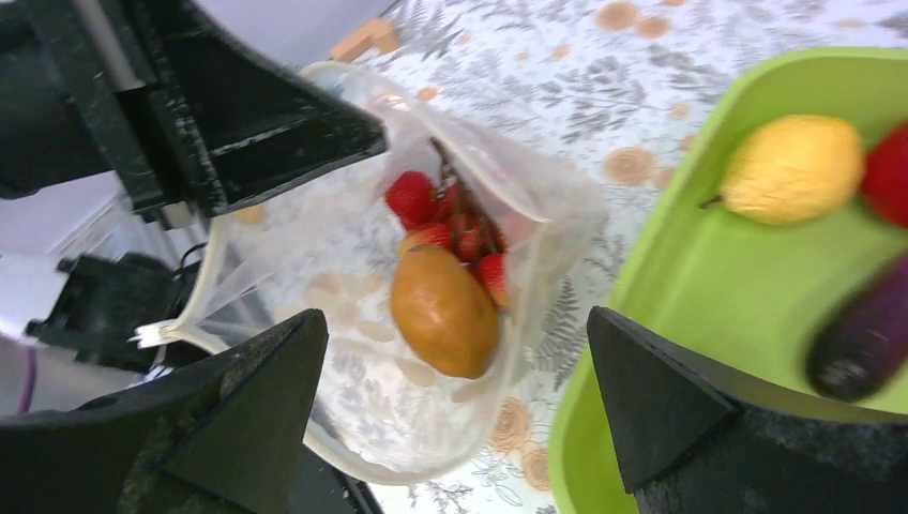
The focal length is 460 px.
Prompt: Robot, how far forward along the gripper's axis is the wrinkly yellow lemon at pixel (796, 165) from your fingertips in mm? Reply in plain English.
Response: Approximately 149 mm.

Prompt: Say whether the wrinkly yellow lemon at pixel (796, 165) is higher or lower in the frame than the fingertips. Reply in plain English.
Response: The wrinkly yellow lemon at pixel (796, 165) is higher in the frame.

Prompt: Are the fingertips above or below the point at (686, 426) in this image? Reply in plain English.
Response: The fingertips appear above the point at (686, 426) in the image.

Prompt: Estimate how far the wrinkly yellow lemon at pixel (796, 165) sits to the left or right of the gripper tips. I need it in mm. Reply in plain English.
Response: Around 212 mm right.

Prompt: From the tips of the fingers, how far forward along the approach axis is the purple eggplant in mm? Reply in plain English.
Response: Close to 47 mm.

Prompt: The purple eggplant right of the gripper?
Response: yep

